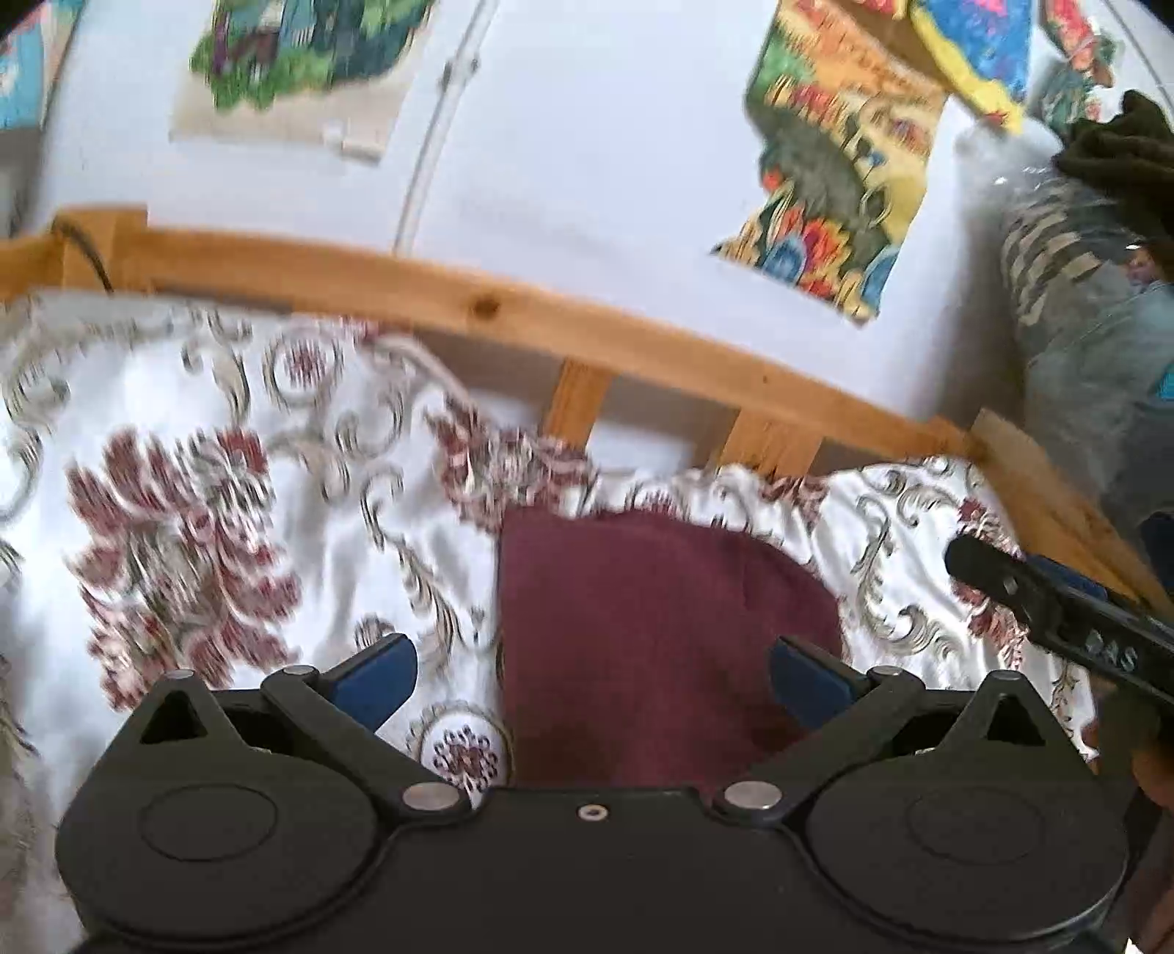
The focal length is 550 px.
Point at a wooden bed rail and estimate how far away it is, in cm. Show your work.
Location: (789, 412)
Opposite edges: (582, 446), (619, 310)
Apparent size = sqrt((619 - 582)^2 + (446 - 310)^2) = 141 px
Physical size: about 13.6 cm
Depth = focal length * physical size / apparent size = 550 * 13.6 / 141 = 53.0 cm
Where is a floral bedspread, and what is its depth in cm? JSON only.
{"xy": [230, 494], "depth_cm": 28.6}
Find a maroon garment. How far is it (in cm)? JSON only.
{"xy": [642, 627], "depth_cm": 36.0}
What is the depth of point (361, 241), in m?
0.455
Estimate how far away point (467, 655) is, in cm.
32.9
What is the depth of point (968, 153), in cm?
47.7
